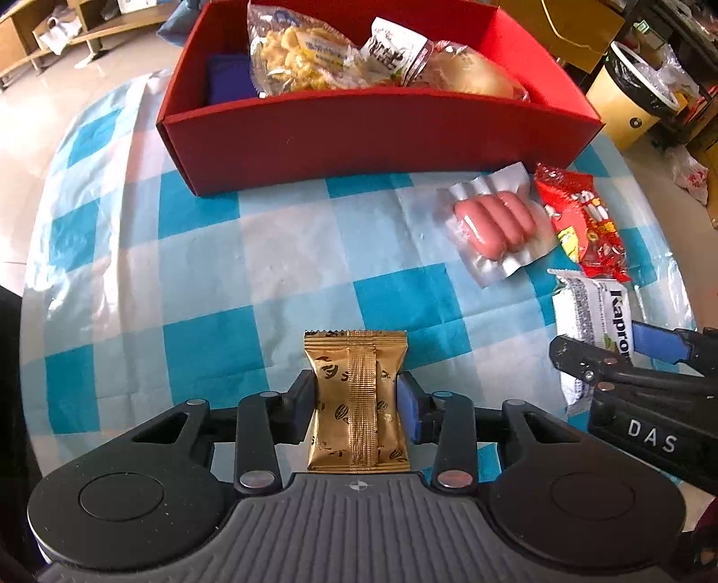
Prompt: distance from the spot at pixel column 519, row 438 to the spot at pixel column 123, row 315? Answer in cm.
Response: 20.3 cm

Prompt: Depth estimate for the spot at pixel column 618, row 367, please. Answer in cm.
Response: 10.4 cm

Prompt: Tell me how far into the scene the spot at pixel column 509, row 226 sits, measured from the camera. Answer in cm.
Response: 18.6 cm

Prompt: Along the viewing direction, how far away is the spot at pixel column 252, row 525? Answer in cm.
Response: 4.6 cm

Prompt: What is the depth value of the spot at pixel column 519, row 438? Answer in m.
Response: 0.071 m

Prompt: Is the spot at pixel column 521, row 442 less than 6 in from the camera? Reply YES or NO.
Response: YES

